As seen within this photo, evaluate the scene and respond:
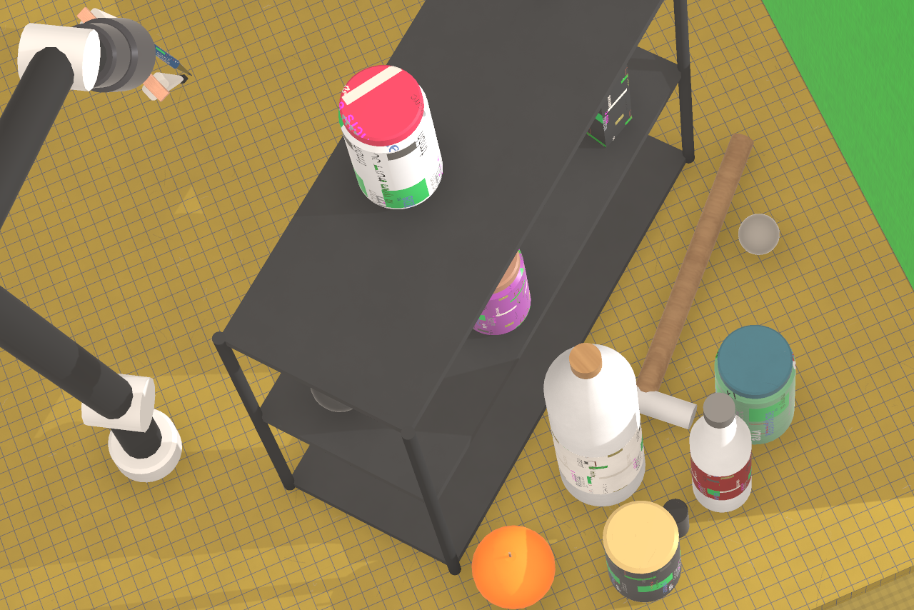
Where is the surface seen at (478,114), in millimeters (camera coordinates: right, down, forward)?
(19, -174, 2616)

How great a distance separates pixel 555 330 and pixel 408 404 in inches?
18.81

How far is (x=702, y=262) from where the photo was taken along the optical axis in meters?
2.970

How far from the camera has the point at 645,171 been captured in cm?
302.6

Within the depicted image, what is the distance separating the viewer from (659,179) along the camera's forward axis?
302.1 centimetres

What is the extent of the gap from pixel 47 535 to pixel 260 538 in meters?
0.223

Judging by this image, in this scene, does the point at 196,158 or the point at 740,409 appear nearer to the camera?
the point at 740,409

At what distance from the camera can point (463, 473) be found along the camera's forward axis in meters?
2.921

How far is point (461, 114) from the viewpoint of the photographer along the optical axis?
8.587 ft

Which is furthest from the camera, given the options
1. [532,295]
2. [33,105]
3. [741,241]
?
[741,241]

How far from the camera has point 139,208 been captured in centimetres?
308.0

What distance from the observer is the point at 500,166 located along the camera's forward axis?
2594mm

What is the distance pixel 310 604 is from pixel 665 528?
0.380 m

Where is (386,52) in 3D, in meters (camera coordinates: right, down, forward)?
(-0.077, -0.275, 3.121)

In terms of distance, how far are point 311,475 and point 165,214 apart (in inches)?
13.66

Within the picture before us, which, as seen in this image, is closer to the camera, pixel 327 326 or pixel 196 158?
pixel 327 326

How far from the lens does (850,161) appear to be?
3694 mm
